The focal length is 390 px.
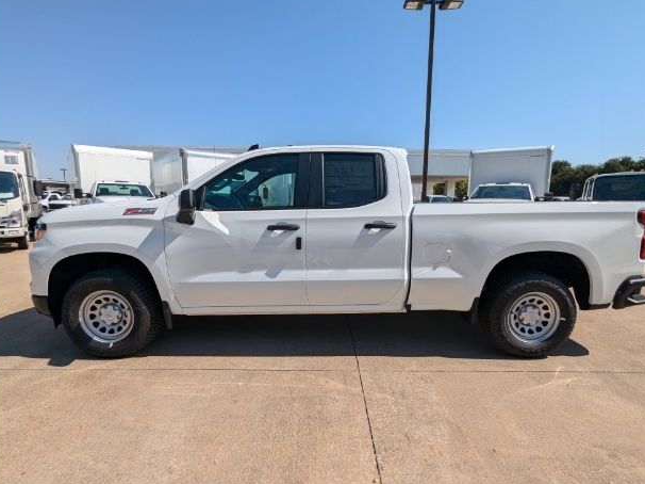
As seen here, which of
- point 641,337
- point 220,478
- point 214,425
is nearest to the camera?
point 220,478

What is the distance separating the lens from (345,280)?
11.5 ft

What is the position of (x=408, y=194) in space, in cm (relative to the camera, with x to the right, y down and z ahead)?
(79, -43, 360)

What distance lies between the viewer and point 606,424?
8.59 ft

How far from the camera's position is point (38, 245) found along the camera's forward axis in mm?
3535

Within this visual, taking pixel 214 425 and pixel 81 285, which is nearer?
pixel 214 425

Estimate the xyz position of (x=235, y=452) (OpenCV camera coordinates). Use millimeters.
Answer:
(-523, 1269, 2348)

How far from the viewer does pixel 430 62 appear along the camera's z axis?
35.3 feet

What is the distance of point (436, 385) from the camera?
10.3 feet

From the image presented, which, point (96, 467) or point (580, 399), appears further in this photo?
point (580, 399)

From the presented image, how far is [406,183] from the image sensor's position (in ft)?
11.9

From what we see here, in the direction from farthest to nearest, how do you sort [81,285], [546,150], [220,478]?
[546,150], [81,285], [220,478]

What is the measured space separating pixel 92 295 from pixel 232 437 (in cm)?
203

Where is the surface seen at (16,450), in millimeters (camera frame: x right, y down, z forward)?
(-1852, 1260, 2367)

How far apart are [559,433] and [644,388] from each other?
1.19m

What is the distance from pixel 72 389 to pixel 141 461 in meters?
1.21

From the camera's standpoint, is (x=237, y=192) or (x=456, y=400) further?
(x=237, y=192)

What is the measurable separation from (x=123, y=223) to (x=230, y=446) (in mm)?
2158

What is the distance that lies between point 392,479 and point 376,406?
0.69m

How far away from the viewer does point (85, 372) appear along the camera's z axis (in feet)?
11.0

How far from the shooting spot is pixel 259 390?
3.04 metres

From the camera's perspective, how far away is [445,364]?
351cm

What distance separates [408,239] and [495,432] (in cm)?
163
